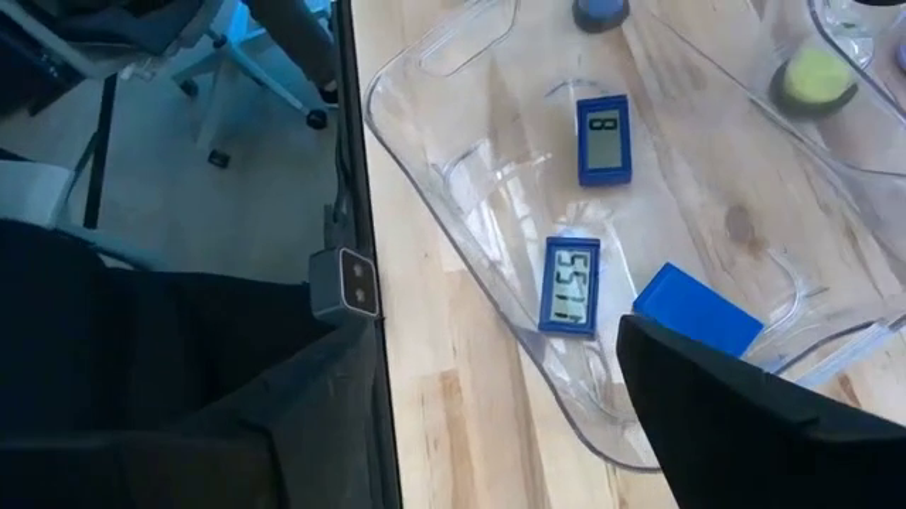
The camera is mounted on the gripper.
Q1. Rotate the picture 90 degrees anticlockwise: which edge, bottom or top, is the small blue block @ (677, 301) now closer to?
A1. top

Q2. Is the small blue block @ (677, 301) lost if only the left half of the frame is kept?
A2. yes

